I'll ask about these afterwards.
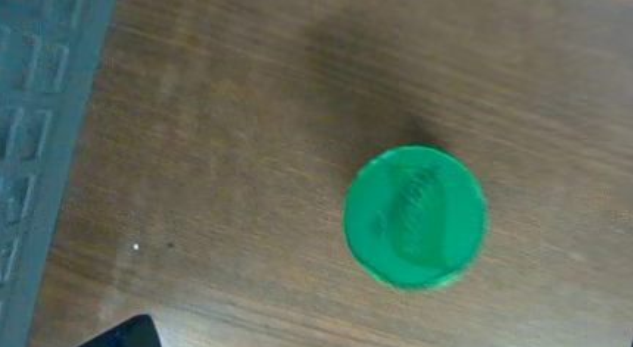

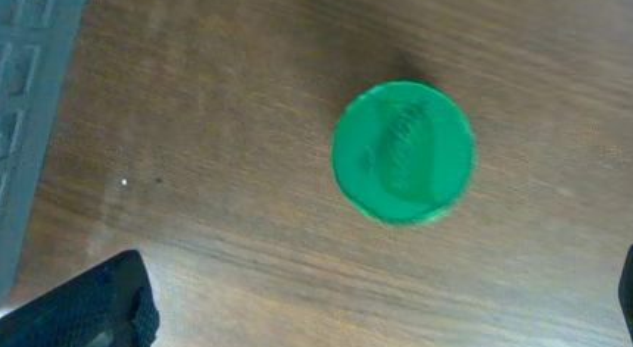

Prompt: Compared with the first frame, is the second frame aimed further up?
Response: no

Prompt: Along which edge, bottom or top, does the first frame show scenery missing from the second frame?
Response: top

